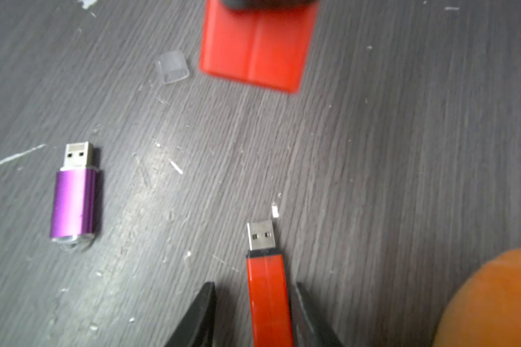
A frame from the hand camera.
Input: After a horizontal flip of the picture, would the red USB drive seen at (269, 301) sit further to the left or right than the orange plush toy? Return JSON.
Output: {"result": "right"}
Input: If you listed the objects in the order a Hebrew reader scans a line, which comes last, the orange plush toy or the red USB drive? Return JSON.
Output: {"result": "the red USB drive"}
